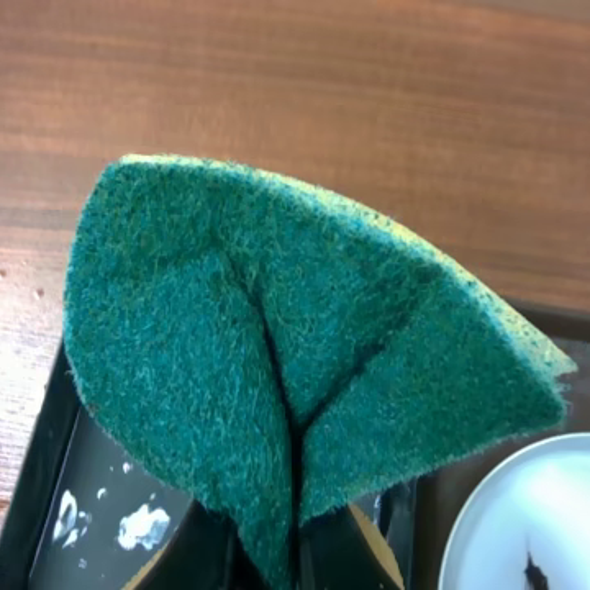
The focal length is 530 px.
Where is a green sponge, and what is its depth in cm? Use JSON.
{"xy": [307, 363], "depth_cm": 7.7}
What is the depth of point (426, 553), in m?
0.277
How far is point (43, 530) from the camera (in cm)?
26.9
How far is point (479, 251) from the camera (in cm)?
34.4
